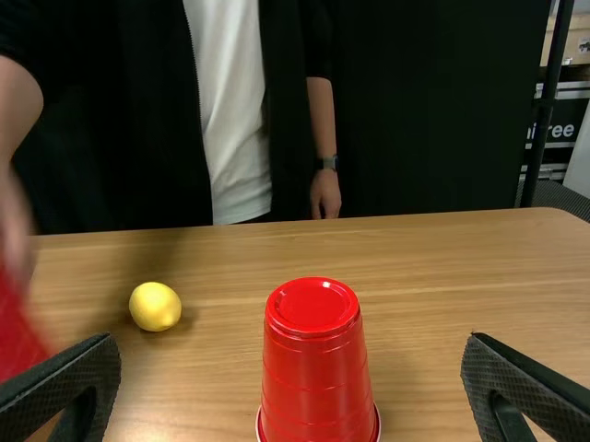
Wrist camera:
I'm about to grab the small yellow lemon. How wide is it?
Around 0.055 m

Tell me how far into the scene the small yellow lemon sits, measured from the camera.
Around 0.378 m

